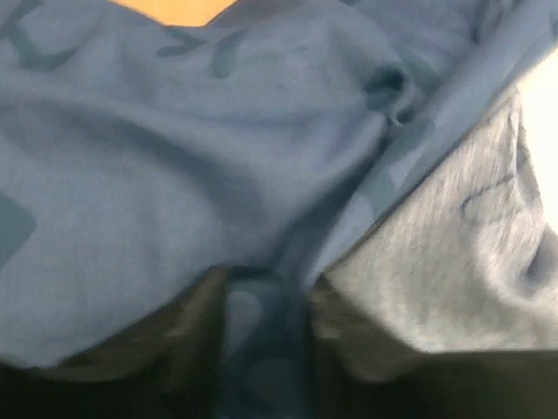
In this image, the depth of pixel [142, 190] is roughly 13.5 cm.
Of the pair pixel [443, 283] and pixel [199, 334], the one farther out is pixel [443, 283].
The camera sees pixel [387, 271] at a depth of 14.2 cm.
The camera sees pixel [67, 216] at a depth of 12.9 cm.
The scene depth at pixel [85, 227] is 12.9 cm.
The distance between the lens and pixel [36, 412] is 3.6 cm.
